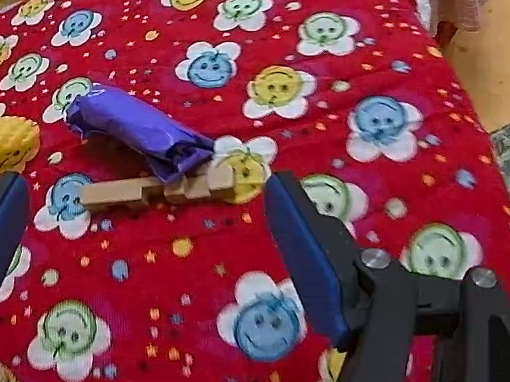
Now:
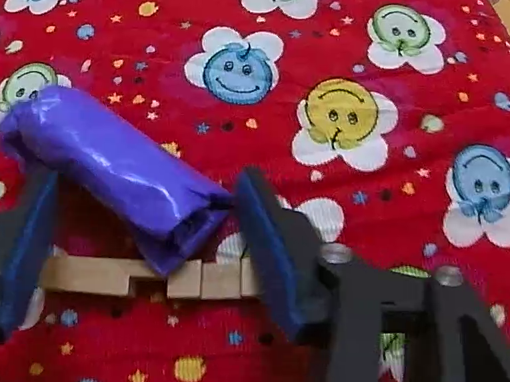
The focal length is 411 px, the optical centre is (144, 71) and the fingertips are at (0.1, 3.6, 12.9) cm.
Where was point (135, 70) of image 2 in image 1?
[144, 74]
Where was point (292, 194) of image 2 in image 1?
[242, 135]
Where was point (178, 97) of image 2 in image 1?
[171, 88]
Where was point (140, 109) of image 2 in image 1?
[148, 97]
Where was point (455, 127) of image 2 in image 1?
[359, 86]
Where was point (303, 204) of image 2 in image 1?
[249, 141]
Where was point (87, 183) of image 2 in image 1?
[119, 134]
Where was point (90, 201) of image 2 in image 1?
[121, 147]
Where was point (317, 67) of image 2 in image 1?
[262, 60]
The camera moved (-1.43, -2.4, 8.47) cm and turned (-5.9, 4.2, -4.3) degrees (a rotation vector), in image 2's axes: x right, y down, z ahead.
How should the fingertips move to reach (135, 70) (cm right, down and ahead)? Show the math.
In image 1: (144, 74)
Lens distortion: small
Without the rotation = (144, 74) rotated by (5.9, -4.2, 4.3) degrees = (115, 30)
Shift in y = 30 - 70 = -40 px
Pixels from centre = 30 - 71 = -41 px
Depth = (focal length × move down - pixels from centre × move ahead) / shift = (411 × (-2.4) - (-41) × 8.47) / (-40) = (-986.4 - (-347.27)) / (-40) = -639.13 / (-40) = 16.0 cm
Right of the camera = (x - centre x) × depth / focal length = (135 - 144) × 16.0 / 411 = -0.4 cm
Down from the camera = (y - centre y) × depth / focal length = (70 - 71) × 16.0 / 411 = 0.0 cm
Offset = (right, down, depth) - fingertips = (-0.4, 0.0, 16.0) - (0.1, 3.6, 12.9) = (-0.5, -3.6, 3.1) cm
Between the fingers? no
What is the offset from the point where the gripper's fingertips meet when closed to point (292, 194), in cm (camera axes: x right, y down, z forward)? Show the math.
In image 1: (242, 135)
Lens distortion: large, but it has little effect on this depth
Without the rotation = (242, 135) rotated by (5.9, -4.2, 4.3) degrees = (206, 97)
Shift in y = 97 - 194 = -97 px
Pixels from centre = 97 - 71 = 26 px
Depth = (focal length × move down - pixels from centre × move ahead) / shift = (411 × (-2.4) - 26 × 8.47) / (-97) = (-986.4 - 220.22) / (-97) = -1206.62 / (-97) = 12.4 cm
Right of the camera ≈ 4.9 cm
Down from the camera ≈ 4.0 cm
Offset = (right, down, depth) - fingertips = (4.9, 4.0, 12.4) - (0.1, 3.6, 12.9) = (4.8, 0.4, -0.5) cm
Between the fingers? maybe
